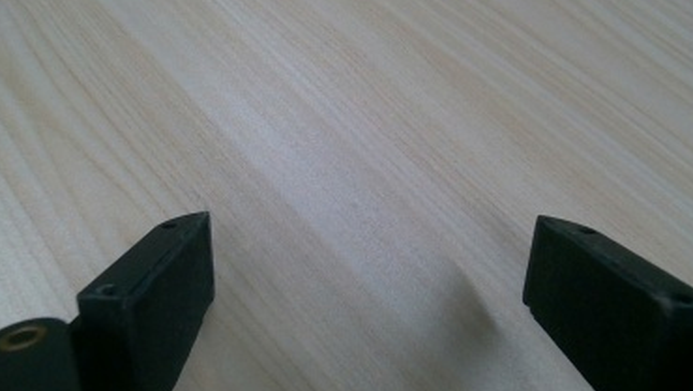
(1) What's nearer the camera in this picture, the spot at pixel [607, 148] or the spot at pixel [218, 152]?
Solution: The spot at pixel [218, 152]
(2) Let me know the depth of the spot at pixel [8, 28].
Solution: 127 mm
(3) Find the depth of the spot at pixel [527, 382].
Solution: 106 mm
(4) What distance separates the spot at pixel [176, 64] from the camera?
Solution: 131 mm
